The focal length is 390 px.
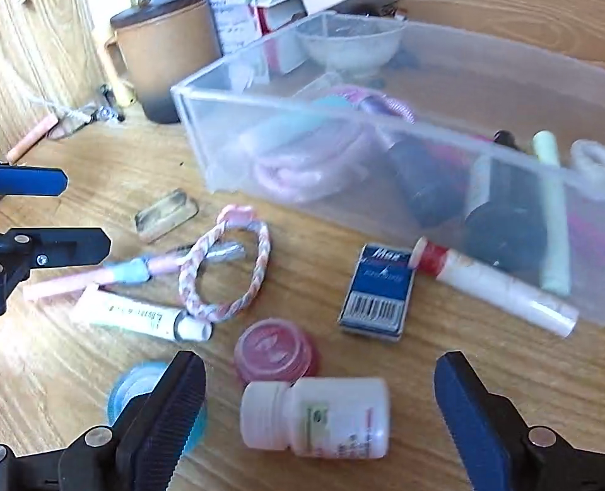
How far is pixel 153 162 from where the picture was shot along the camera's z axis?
29.6 centimetres

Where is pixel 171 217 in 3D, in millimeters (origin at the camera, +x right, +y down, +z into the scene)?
(-80, -17, 228)

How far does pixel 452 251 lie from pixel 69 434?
199 millimetres

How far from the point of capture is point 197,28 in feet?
0.932

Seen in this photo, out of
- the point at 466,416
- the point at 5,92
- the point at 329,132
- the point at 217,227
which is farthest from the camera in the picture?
the point at 5,92

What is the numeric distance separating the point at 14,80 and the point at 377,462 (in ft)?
1.654

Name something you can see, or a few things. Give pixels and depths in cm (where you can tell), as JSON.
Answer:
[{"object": "braided bracelet", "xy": [224, 271]}, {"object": "white pill bottle", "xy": [316, 416], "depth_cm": 11.5}]

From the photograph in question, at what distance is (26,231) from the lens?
0.140m

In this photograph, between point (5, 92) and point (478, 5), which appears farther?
point (5, 92)

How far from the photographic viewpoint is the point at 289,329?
15.6cm

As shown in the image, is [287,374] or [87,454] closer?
[87,454]

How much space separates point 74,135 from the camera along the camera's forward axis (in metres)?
0.376

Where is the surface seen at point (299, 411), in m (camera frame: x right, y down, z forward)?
(-0.001, 0.053, 0.117)

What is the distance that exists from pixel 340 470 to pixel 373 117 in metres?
0.136

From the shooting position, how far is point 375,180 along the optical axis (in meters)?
0.173

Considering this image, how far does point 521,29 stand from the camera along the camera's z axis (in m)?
0.287

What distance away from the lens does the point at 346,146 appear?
0.543ft

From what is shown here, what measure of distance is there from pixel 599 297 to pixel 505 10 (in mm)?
292
